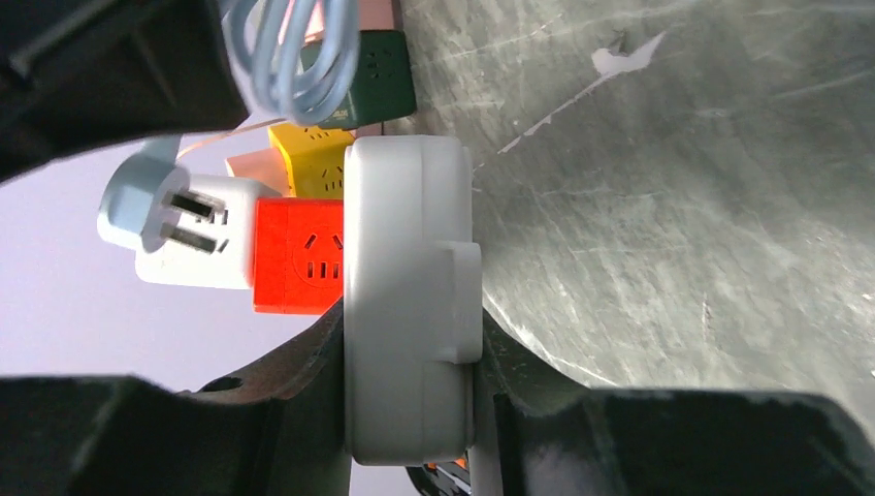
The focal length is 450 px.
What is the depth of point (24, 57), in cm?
9.0
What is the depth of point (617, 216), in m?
0.198
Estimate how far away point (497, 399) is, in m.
0.071
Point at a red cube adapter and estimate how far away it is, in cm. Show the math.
Position in the image: (299, 222)
Edges: (298, 198), (298, 313)
Span in the image = 313 - 198 = 115 px
True span: about 5.8 cm
Distance from the camera = focal length * true span / span in the image = 450 * 5.8 / 115 = 22.7 cm
